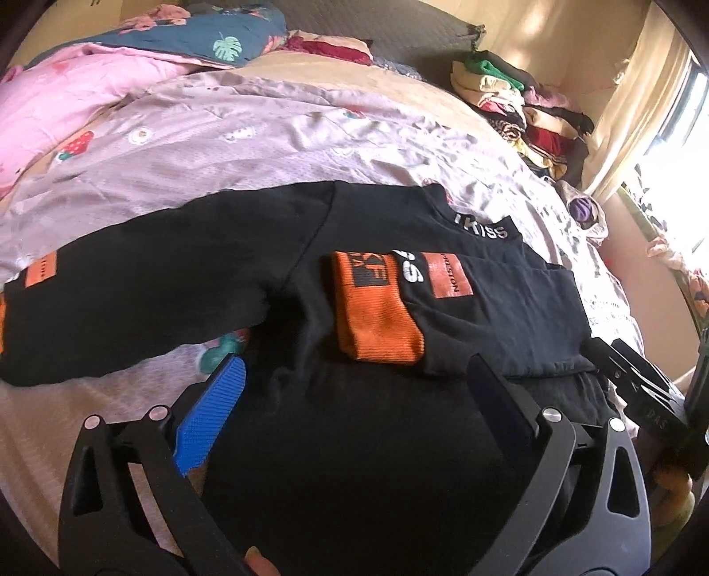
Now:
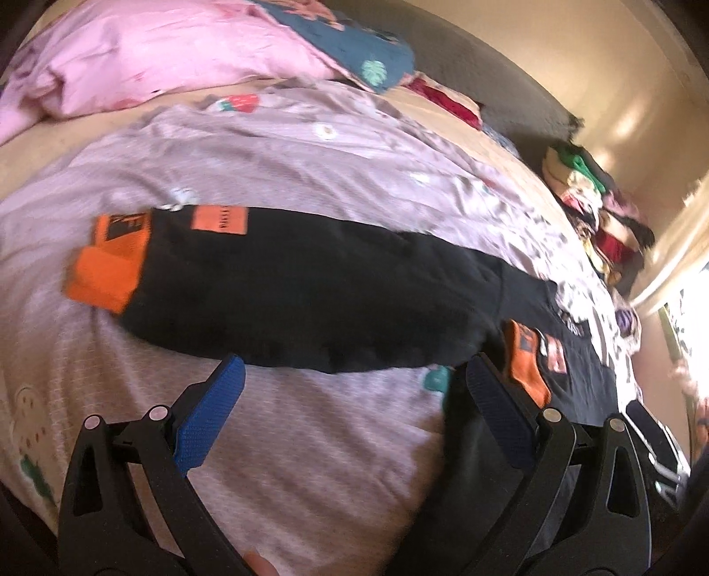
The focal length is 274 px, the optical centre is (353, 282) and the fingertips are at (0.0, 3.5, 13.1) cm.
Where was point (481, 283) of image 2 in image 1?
[285, 221]
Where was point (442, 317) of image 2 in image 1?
[210, 283]
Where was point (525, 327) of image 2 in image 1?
[368, 254]
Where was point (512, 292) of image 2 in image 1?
[348, 216]
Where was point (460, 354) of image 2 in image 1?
[232, 320]
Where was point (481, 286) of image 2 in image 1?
[281, 225]
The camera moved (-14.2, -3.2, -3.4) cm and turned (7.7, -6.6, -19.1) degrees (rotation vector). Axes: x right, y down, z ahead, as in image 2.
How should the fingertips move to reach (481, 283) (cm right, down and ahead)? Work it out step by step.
Match in image 1: (285, 221)
Lens distortion: too large to triangulate
Estimated depth ≈ 25.3 cm
Right of the camera ≈ 12.8 cm
Down from the camera ≈ 0.1 cm
Offset = (right, down, depth) − fingertips = (12.8, 0.1, 25.3) − (0.0, 3.5, 13.1) = (12.8, -3.4, 12.2) cm
Would the fingertips close on that exact spot? no
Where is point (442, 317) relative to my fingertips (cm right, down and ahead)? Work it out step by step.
Match in image 1: (210, 283)
Lens distortion: too large to triangulate
Estimated depth ≈ 19.4 cm
Right of the camera ≈ 6.5 cm
Down from the camera ≈ 2.6 cm
Offset = (right, down, depth) − fingertips = (6.5, 2.6, 19.4) − (0.0, 3.5, 13.1) = (6.5, -0.9, 6.3) cm
Would the fingertips close on that exact spot? no
